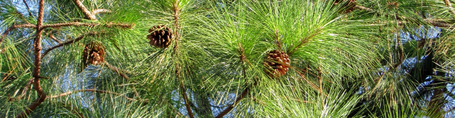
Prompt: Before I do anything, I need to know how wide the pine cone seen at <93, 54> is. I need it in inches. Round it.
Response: 3 in.

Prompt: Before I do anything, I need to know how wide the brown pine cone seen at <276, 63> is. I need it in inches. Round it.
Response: 3 in.

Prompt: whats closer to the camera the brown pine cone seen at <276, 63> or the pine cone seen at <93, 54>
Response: The brown pine cone.

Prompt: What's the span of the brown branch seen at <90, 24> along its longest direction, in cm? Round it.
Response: 27 cm.

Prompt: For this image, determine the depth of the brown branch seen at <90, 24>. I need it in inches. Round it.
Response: 63 in.

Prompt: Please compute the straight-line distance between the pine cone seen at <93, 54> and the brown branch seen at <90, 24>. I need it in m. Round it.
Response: 0.21 m.

